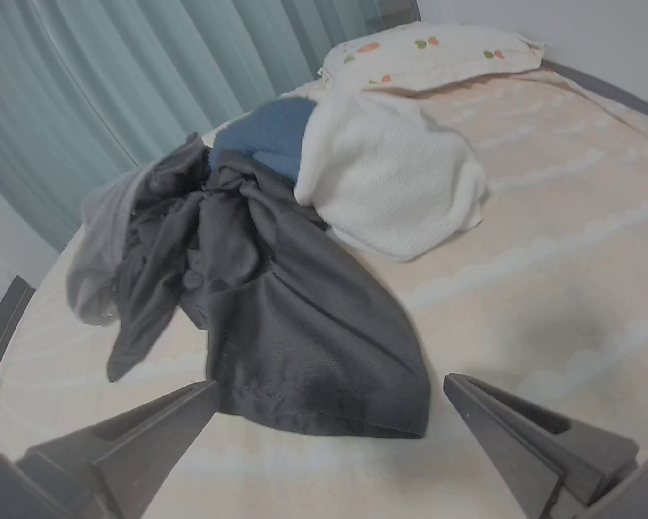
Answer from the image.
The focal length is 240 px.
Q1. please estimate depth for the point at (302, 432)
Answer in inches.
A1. Depth: 4.6 inches.

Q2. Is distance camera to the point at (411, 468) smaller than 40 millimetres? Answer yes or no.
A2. No.

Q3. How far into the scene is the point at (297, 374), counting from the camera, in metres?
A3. 0.127 metres from the camera.

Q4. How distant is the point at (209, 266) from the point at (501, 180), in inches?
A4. It's about 10.7 inches.

